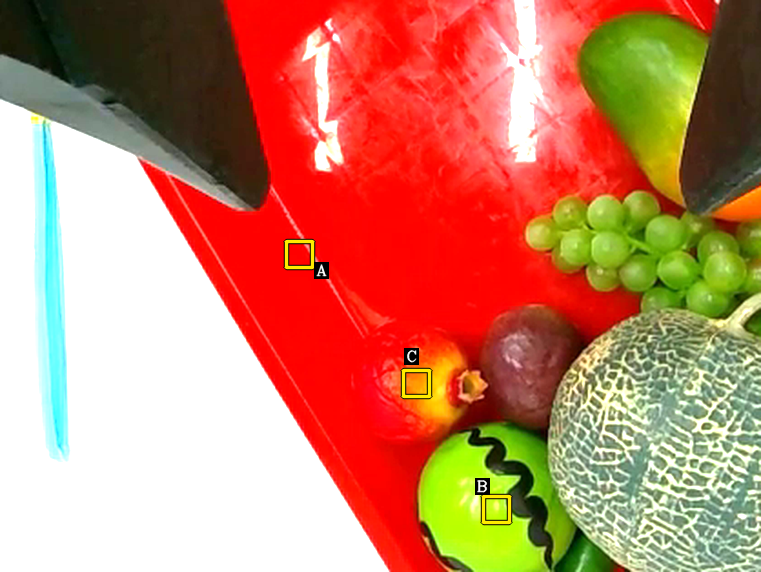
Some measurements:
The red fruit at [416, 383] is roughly 2.4 inches across.
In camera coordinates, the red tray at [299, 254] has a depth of 16.7 inches.
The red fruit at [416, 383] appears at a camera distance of 14.0 inches.
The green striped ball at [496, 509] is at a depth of 13.1 inches.
